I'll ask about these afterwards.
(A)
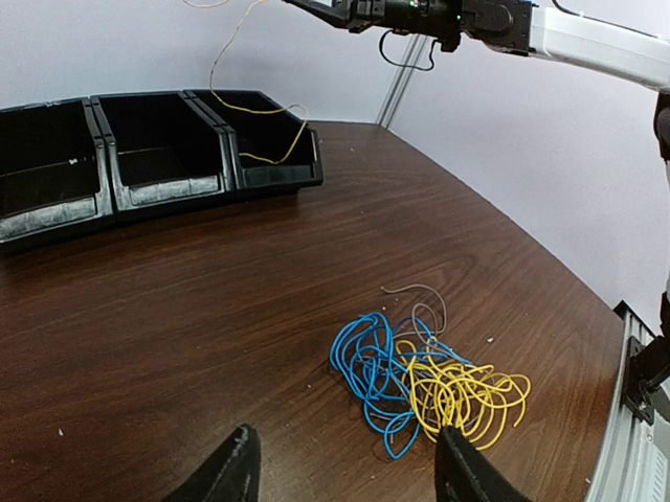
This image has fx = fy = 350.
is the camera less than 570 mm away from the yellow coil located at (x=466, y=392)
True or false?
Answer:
True
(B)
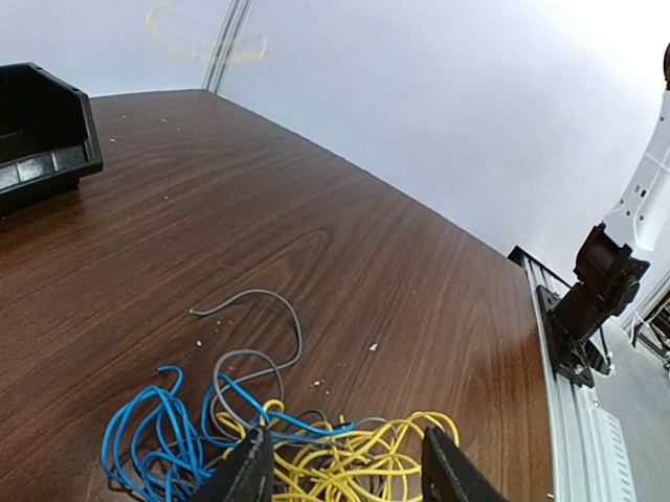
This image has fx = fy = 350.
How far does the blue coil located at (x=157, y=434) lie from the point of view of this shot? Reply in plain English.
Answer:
Somewhere near 137 mm.
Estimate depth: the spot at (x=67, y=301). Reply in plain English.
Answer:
Close to 167 mm.
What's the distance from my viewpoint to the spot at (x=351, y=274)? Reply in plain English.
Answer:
It's about 318 mm away.
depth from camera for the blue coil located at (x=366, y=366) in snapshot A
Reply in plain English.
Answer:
Roughly 257 mm.
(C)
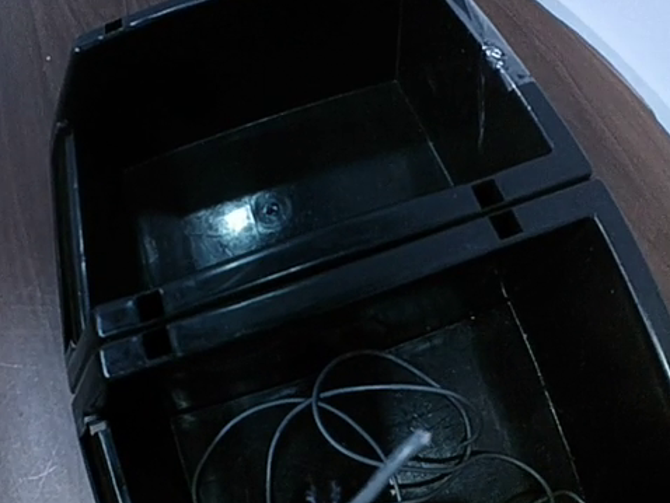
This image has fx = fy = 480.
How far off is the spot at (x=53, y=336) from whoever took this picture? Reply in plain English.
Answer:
189 mm.
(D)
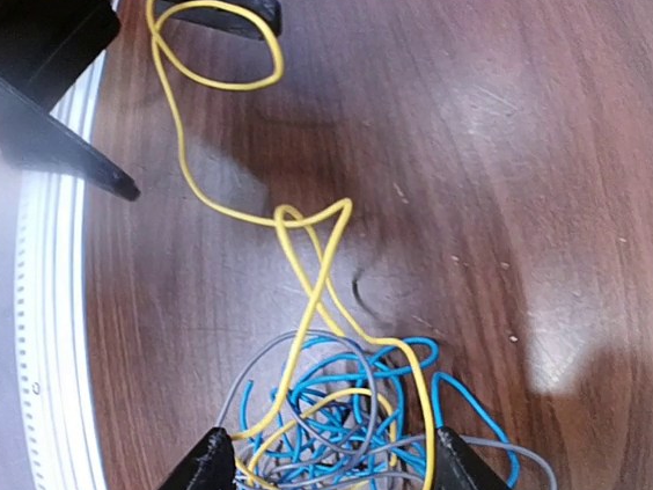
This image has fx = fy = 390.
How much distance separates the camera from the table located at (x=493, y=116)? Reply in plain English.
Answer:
Somewhere near 136 mm.
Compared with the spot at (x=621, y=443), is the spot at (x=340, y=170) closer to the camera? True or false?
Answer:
False
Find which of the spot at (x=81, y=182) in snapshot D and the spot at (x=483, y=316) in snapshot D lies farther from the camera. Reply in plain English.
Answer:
Looks like the spot at (x=81, y=182) in snapshot D.
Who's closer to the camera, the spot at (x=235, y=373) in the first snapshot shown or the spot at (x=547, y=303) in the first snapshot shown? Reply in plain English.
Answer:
The spot at (x=235, y=373) in the first snapshot shown is the nearer one.
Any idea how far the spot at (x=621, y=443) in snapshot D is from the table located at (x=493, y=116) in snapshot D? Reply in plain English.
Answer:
Somewhere around 131 mm.
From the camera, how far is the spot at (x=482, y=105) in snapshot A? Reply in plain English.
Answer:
About 672 mm from the camera.
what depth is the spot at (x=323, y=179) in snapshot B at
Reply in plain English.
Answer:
Around 471 mm.
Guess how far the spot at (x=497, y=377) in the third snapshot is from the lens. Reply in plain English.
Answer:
Roughly 173 mm from the viewpoint.
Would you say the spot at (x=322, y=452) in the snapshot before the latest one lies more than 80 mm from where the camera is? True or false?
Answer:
True
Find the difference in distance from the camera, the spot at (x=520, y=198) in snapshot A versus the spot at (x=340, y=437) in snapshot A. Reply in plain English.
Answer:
About 452 mm.
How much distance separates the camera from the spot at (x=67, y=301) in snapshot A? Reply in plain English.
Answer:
I'd estimate 209 mm.
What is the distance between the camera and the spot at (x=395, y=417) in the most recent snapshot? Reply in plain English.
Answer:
The spot at (x=395, y=417) in the most recent snapshot sits about 132 mm away.
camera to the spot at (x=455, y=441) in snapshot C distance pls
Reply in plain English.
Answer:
Estimated at 165 mm.
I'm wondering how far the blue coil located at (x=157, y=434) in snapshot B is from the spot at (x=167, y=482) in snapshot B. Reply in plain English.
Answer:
Best guess: 26 mm.
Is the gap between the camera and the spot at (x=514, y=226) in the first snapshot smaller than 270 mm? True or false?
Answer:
False
